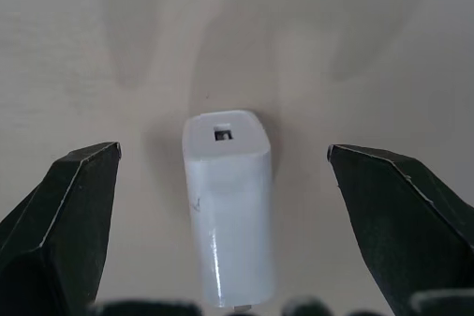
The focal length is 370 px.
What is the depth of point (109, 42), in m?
0.112
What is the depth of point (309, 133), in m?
0.122
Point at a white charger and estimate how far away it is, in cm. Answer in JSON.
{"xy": [229, 210], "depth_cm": 9.9}
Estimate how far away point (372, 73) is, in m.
0.116
